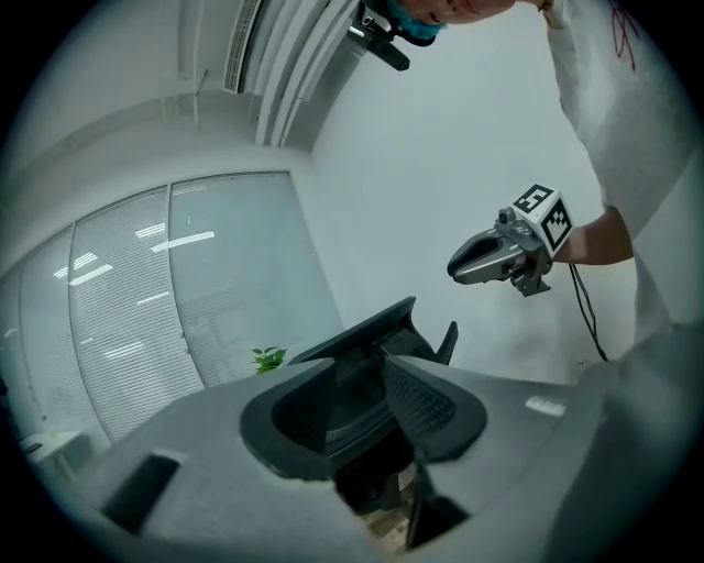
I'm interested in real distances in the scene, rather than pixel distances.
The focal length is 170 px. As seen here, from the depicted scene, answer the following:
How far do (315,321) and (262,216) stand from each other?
95.6 centimetres

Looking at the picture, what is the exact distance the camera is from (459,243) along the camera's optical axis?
2.327 ft

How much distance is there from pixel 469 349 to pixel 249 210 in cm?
178.6

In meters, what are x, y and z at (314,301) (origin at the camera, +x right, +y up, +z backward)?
(-0.325, -0.172, -1.276)

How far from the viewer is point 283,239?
1259 mm

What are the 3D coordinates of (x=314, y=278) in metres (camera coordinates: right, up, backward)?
(-0.334, 0.010, -1.319)

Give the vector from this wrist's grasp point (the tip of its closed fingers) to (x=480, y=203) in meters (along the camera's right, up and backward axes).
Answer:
(0.532, 0.384, -0.477)

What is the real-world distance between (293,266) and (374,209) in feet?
2.435

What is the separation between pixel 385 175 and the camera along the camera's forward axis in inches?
36.50

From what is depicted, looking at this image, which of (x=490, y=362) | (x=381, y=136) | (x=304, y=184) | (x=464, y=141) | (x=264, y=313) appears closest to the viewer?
(x=464, y=141)

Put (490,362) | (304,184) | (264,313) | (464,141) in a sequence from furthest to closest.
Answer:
(304,184) → (264,313) → (490,362) → (464,141)

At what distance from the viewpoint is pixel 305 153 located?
1.574 meters

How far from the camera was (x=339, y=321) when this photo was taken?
4.398 ft

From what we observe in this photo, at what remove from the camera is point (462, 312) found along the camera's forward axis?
0.766m

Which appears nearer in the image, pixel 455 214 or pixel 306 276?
pixel 455 214

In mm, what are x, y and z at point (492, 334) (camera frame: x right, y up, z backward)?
(656, -264, -646)

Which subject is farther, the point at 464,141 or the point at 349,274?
the point at 349,274

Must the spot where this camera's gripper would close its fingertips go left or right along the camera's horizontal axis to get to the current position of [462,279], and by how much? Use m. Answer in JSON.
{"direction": "right", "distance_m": 0.146}

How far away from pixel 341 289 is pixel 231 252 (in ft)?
2.960

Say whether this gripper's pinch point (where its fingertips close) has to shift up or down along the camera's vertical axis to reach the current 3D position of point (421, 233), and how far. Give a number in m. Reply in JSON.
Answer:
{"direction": "up", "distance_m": 0.306}

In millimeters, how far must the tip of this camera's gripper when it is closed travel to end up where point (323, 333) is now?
1228

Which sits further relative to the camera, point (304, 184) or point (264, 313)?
point (304, 184)

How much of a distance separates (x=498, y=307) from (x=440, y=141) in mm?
835

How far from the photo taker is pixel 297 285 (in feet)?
4.062

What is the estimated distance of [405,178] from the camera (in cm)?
83.4

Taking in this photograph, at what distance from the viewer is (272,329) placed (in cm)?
107.0

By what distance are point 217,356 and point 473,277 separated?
1320mm
